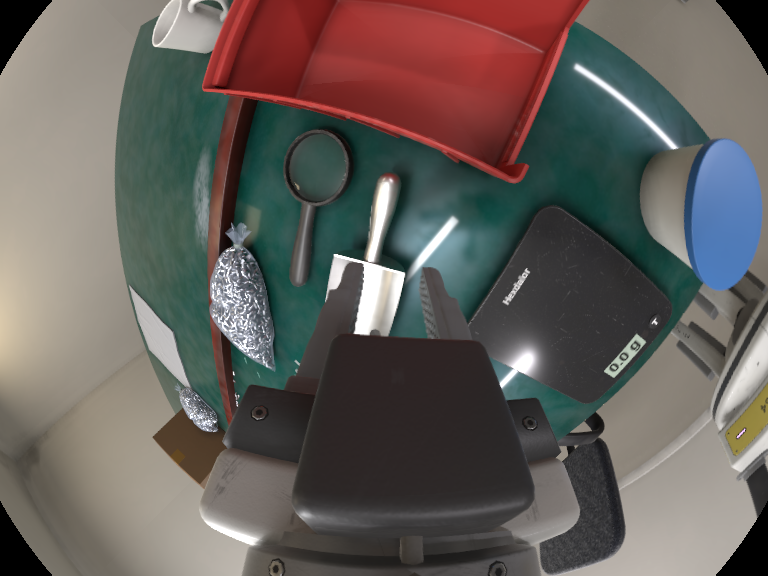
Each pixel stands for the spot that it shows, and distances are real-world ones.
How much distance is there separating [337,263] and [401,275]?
0.066m

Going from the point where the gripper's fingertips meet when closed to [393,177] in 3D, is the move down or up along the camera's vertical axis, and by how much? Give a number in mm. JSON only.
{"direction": "up", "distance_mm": 85}

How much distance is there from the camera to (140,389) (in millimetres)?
1686

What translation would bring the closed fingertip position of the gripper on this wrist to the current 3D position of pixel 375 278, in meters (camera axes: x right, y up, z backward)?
(-0.015, 0.003, -0.122)

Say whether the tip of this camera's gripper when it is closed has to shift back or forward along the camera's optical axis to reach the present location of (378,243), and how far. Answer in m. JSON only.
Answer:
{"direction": "forward", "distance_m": 0.077}

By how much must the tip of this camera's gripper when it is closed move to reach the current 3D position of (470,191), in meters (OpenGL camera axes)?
(0.075, 0.082, -0.056)

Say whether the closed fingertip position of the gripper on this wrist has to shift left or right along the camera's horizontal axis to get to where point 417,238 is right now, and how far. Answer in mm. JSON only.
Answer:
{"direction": "right", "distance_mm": 28}

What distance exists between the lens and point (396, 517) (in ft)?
0.071

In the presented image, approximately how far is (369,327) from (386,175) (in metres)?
0.183

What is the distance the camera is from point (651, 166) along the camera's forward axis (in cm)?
13.6

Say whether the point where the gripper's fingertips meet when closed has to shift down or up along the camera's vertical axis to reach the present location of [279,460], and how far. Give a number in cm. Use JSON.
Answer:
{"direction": "down", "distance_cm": 4.3}

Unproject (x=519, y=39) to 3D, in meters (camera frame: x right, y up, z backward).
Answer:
(0.122, 0.223, -0.139)

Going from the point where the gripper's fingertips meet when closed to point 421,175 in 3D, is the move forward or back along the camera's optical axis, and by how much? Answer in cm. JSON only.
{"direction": "forward", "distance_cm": 6.4}

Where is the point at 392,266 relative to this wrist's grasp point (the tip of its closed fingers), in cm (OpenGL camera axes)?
(0.3, 1.4, -8.9)

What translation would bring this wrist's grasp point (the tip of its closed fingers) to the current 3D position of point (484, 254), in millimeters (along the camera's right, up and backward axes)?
(93, 25, -76)

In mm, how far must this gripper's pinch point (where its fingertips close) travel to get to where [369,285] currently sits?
131

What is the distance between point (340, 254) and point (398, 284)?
0.066m

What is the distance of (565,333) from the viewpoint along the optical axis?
22.8 cm

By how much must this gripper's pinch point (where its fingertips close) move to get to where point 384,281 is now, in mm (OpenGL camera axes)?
(-5, 0, -118)

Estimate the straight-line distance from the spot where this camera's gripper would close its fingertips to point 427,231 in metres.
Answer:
0.105
